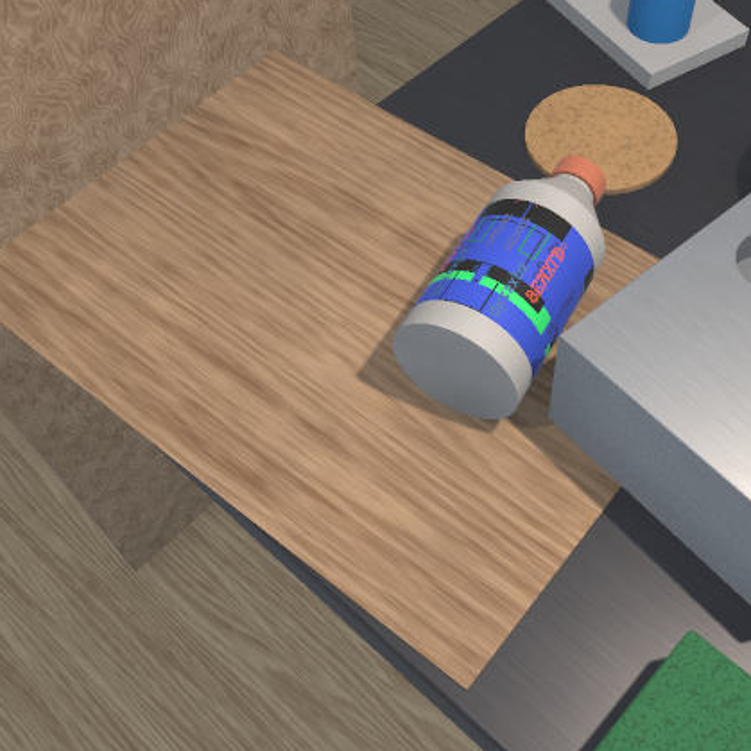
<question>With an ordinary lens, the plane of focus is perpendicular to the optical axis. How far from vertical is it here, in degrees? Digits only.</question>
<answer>56</answer>
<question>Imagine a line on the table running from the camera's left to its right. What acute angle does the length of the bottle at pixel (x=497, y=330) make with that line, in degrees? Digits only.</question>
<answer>59</answer>
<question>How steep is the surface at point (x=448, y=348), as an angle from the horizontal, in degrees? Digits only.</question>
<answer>90</answer>
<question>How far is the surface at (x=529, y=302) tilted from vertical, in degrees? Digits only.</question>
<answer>52</answer>
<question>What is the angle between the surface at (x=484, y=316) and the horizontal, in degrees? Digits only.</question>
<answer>14</answer>
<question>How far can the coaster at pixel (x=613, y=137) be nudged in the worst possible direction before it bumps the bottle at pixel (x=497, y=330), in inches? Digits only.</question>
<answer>1.1</answer>
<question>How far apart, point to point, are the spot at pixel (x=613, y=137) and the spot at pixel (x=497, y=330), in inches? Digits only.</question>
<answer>8.5</answer>
